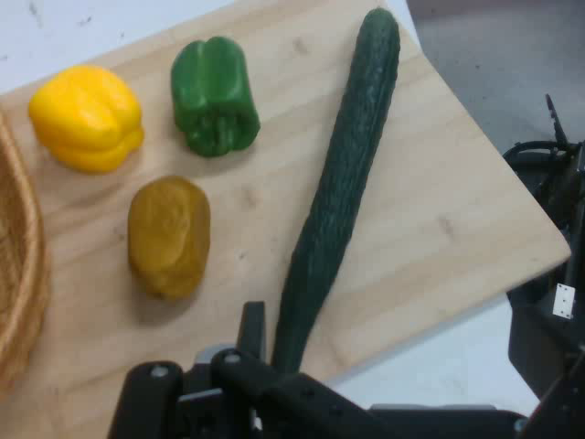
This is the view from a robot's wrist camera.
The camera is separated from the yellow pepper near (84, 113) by 401mm.
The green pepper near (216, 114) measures 57mm across.
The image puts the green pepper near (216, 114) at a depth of 418mm.
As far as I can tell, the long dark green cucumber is 378mm from the camera.
